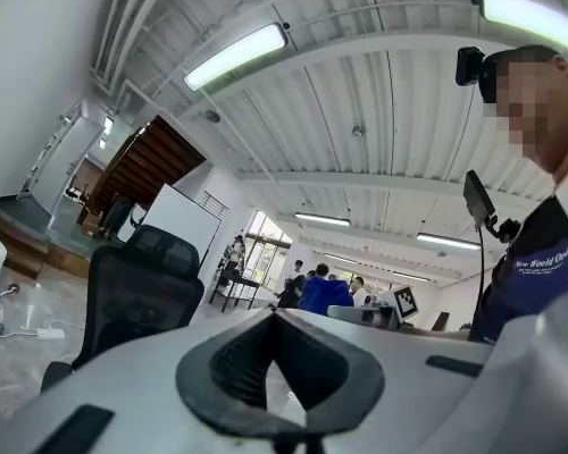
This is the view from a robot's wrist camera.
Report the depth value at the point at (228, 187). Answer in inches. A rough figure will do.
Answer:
It's about 141in away.
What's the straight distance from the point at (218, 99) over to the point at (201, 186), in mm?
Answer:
That's roughly 1757mm.
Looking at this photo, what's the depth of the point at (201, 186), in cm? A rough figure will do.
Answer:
The point at (201, 186) sits about 306cm away.
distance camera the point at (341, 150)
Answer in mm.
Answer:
Somewhere near 2109mm.
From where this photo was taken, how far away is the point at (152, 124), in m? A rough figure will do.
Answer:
I'd estimate 2.31m.
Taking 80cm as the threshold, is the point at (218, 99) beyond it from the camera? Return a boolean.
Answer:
true
